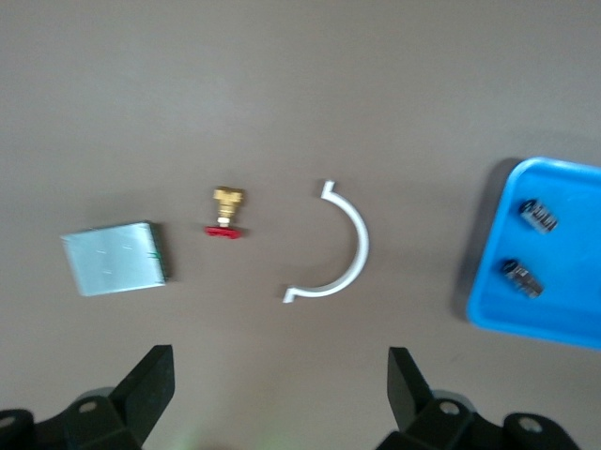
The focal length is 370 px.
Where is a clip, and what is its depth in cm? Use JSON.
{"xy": [363, 246], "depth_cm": 53.9}
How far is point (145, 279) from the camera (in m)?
0.544
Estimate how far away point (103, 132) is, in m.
0.531
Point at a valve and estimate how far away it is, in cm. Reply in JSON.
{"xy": [225, 210], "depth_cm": 52.6}
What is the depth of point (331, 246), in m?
0.563
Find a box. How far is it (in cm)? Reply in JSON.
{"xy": [114, 259], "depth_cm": 53.8}
